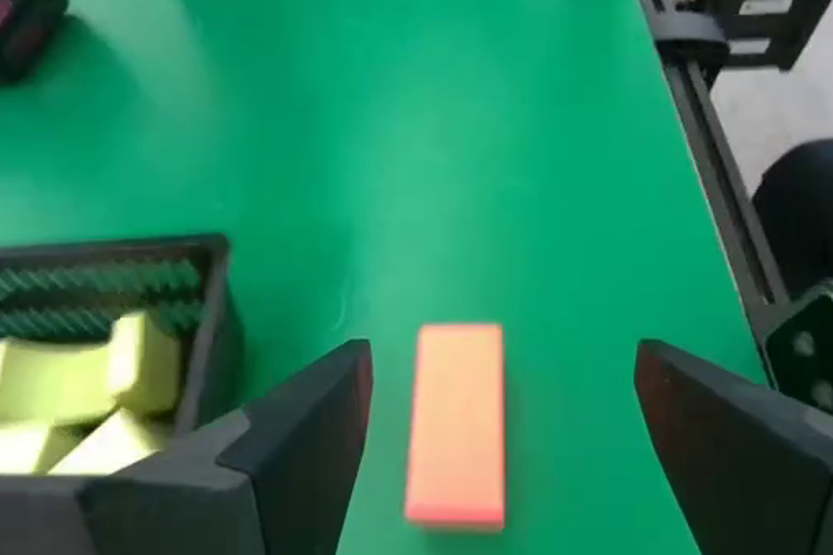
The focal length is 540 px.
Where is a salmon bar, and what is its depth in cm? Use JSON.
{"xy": [458, 420], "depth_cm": 17.2}
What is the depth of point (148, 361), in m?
0.20
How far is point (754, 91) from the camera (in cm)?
136.9
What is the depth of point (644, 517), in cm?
18.2
